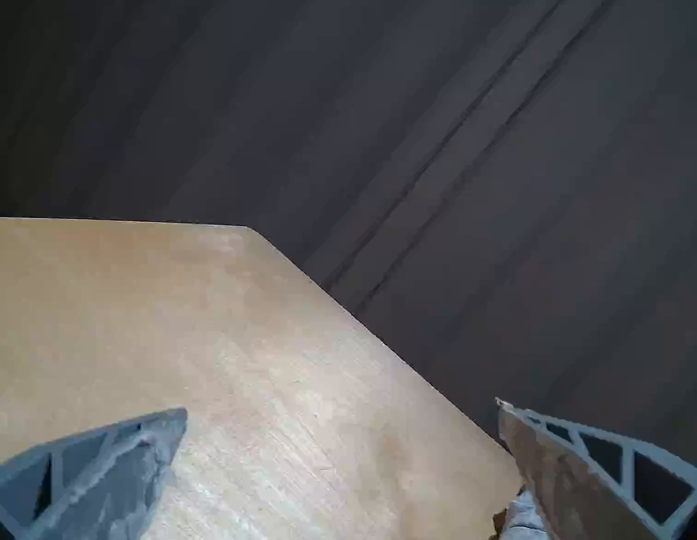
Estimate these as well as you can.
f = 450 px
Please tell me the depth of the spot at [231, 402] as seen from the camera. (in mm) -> 237 mm
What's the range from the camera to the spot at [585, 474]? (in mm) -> 76 mm
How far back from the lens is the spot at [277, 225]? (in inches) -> 41.5 in
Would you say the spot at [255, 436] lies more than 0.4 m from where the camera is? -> No
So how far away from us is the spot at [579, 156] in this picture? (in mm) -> 881 mm
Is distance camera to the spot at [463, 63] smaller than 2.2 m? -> Yes
